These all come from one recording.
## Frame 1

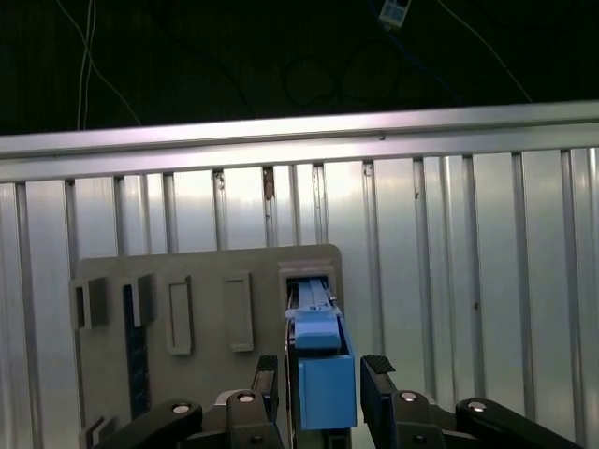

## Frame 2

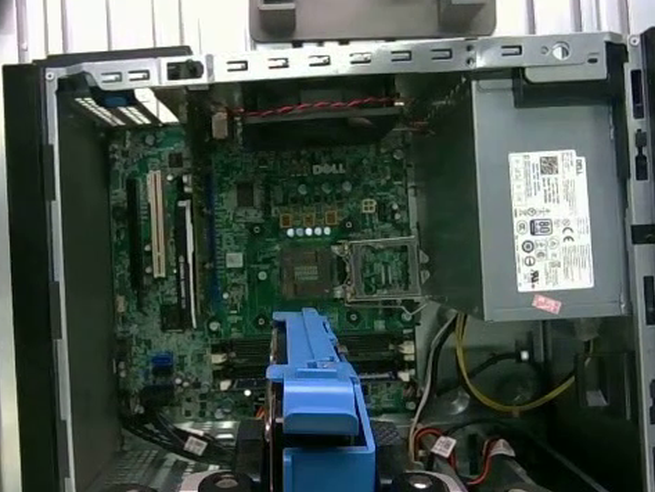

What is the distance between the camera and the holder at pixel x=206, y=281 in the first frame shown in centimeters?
About 28.6cm from the camera.

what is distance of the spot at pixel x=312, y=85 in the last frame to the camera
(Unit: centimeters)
It's 30.0cm away.

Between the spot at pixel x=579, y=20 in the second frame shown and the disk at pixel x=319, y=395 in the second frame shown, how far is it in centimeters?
Around 47.1cm, point to point.

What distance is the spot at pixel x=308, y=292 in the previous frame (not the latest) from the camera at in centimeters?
22.0cm from the camera.

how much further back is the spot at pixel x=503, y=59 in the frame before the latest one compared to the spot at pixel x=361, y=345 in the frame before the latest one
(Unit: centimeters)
It's 83.2cm farther away.

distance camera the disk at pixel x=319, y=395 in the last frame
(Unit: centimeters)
13.3cm, roughly.

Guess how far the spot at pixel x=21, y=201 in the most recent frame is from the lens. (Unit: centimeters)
That's 28.1cm.

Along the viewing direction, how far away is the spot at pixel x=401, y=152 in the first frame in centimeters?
29.5cm, roughly.

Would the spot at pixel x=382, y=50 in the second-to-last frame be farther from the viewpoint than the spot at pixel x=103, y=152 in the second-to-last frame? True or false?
True.

